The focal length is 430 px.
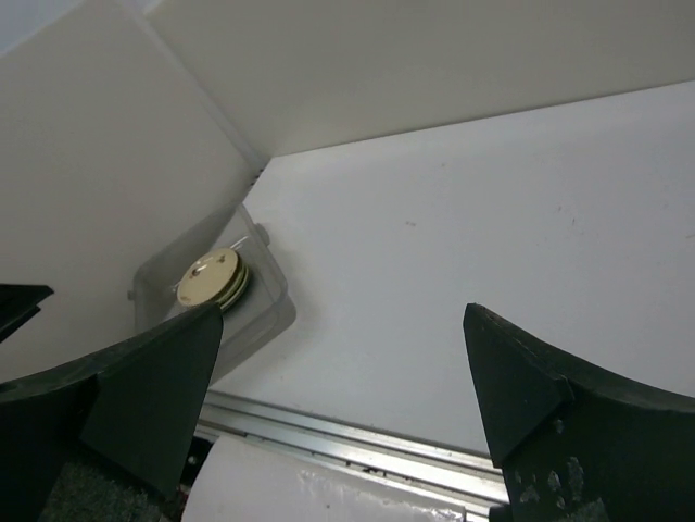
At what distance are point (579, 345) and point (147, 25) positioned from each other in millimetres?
1153

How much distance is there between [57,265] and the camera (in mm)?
847

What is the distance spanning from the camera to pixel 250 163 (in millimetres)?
1299

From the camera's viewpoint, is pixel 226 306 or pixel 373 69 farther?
pixel 373 69

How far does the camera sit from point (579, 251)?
62.0cm

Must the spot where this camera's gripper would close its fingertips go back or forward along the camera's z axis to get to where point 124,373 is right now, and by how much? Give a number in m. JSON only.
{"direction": "back", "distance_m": 0.061}

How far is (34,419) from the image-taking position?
0.210 feet

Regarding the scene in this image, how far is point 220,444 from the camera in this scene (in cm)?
67.5

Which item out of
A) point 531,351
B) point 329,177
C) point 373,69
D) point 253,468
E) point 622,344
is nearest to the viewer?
point 531,351

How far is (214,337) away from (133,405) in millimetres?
53

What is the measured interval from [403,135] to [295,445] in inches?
28.92

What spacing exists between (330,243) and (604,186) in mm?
506

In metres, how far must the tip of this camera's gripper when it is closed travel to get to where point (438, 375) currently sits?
0.484

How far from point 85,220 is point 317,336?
57.2cm

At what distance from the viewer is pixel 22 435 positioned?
62 mm

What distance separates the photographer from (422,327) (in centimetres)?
65.7

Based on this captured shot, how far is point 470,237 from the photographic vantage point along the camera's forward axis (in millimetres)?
730

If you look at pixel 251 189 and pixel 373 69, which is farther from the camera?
pixel 251 189

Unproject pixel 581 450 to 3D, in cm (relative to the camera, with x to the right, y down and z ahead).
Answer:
(3.8, 3.2, 7.1)

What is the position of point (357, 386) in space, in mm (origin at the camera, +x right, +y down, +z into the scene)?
(1, 193, 642)

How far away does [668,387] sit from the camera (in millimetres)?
465

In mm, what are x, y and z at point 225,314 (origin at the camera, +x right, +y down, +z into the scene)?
(-275, 118, 889)

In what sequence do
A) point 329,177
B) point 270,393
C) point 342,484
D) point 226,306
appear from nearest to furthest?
point 342,484 → point 270,393 → point 226,306 → point 329,177

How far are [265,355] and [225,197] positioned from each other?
23.77 inches

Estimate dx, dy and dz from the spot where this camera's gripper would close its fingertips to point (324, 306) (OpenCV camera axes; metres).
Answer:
(-0.054, 0.069, 0.631)

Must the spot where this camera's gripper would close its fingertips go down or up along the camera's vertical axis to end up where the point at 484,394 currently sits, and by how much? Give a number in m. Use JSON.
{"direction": "down", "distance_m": 0.022}
